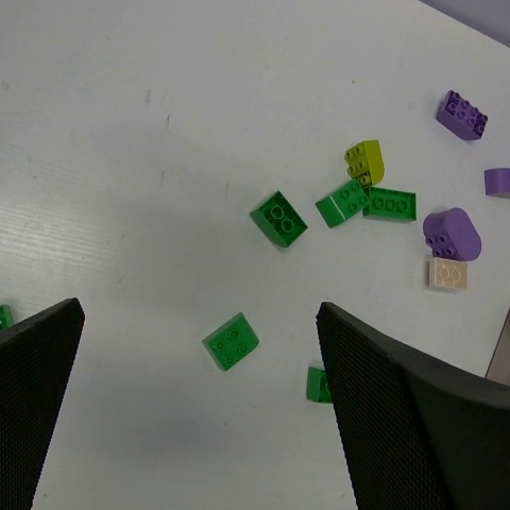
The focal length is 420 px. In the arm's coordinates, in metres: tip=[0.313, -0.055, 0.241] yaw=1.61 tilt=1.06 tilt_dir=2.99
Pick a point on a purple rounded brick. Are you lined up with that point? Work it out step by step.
Purple rounded brick: pixel (453, 238)
Spot straight below the gripper: (127, 315)
Error right in the picture ≈ 0.342 m
Error up in the picture ≈ 0.086 m
Picture right, in the arm's axes = (cos(yaw), sin(yaw)) = (cos(1.61), sin(1.61)) = (-0.039, 0.999)
Picture up, in the arm's axes = (-sin(yaw), cos(yaw)) = (-0.999, -0.039)
Move = error right · picture right + error up · picture up = 0.342 · (-0.039, 0.999) + 0.086 · (-0.999, -0.039) = (-0.099, 0.338) m
Target = tip + move = (0.313, -0.055) + (-0.099, 0.338) = (0.214, 0.283) m
Length of the move = √((-0.099)² + 0.338²) = 0.352 m
Lined up (within 0.02 m)? 0.352 ≥ 0.02, so no
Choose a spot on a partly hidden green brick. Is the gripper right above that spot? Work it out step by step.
Partly hidden green brick: pixel (233, 340)
Spot straight below the gripper: (127, 315)
Error right in the picture ≈ 0.092 m
Error up in the picture ≈ -0.022 m
Picture right, in the arm's axes = (cos(yaw), sin(yaw)) = (cos(1.61), sin(1.61)) = (-0.039, 0.999)
Picture up, in the arm's axes = (-sin(yaw), cos(yaw)) = (-0.999, -0.039)
Move = error right · picture right + error up · picture up = 0.092 · (-0.039, 0.999) + (-0.022) · (-0.999, -0.039) = (0.018, 0.093) m
Target = tip + move = (0.313, -0.055) + (0.018, 0.093) = (0.331, 0.038) m
Length of the move = √(0.018² + 0.093²) = 0.095 m
Lined up (within 0.02 m)? 0.095 ≥ 0.02, so no
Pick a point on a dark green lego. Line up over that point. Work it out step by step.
Dark green lego: pixel (318, 392)
Spot straight below the gripper: (127, 315)
Error right in the picture ≈ 0.181 m
Error up in the picture ≈ -0.072 m
Picture right, in the arm's axes = (cos(yaw), sin(yaw)) = (cos(1.61), sin(1.61)) = (-0.039, 0.999)
Picture up, in the arm's axes = (-sin(yaw), cos(yaw)) = (-0.999, -0.039)
Move = error right · picture right + error up · picture up = 0.181 · (-0.039, 0.999) + (-0.072) · (-0.999, -0.039) = (0.065, 0.184) m
Target = tip + move = (0.313, -0.055) + (0.065, 0.184) = (0.378, 0.129) m
Length of the move = √(0.065² + 0.184²) = 0.195 m
Lined up before the move (within 0.02 m)? 0.195 ≥ 0.02, so no
